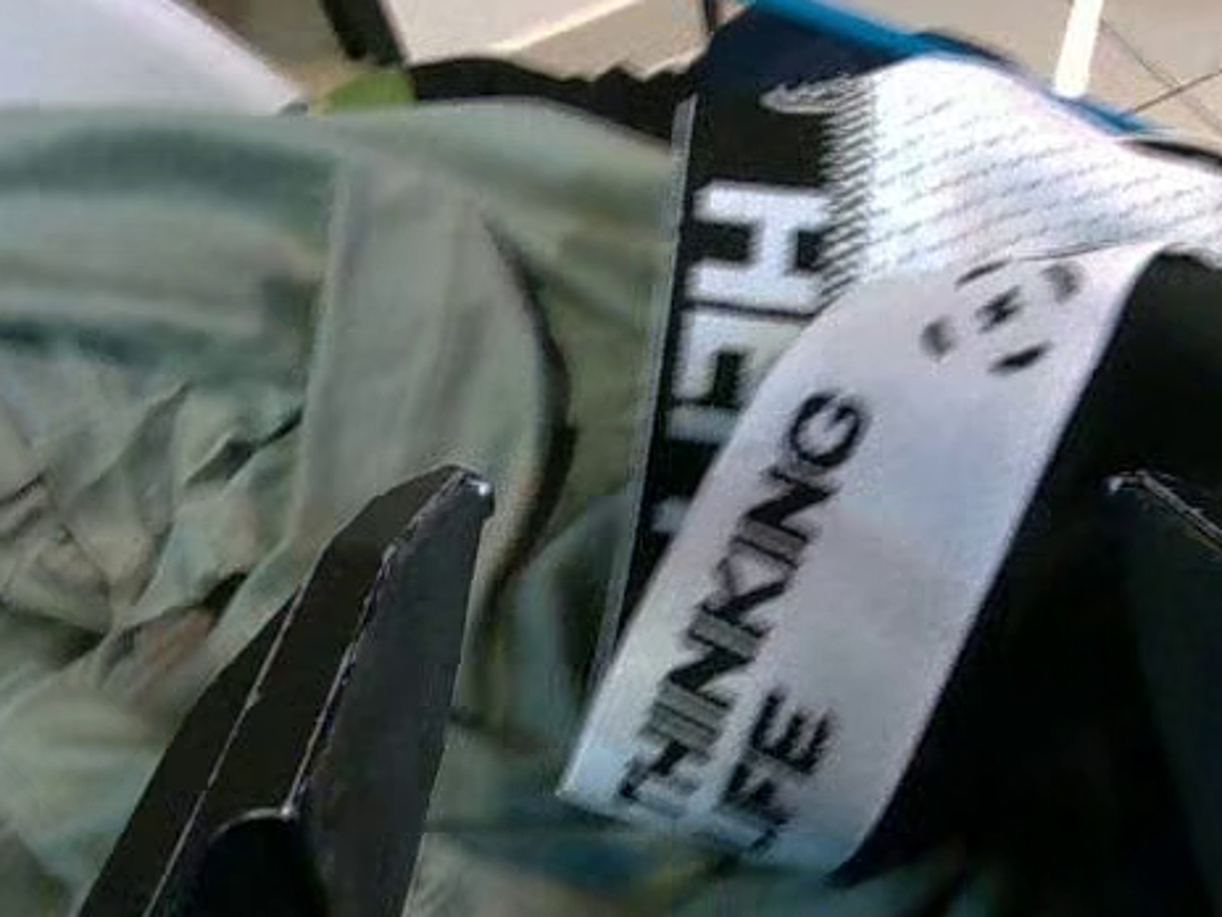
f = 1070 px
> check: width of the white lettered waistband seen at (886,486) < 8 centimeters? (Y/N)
Y
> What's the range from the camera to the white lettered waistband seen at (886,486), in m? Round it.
It's about 0.12 meters away.
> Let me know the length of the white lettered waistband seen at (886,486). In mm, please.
76 millimeters.
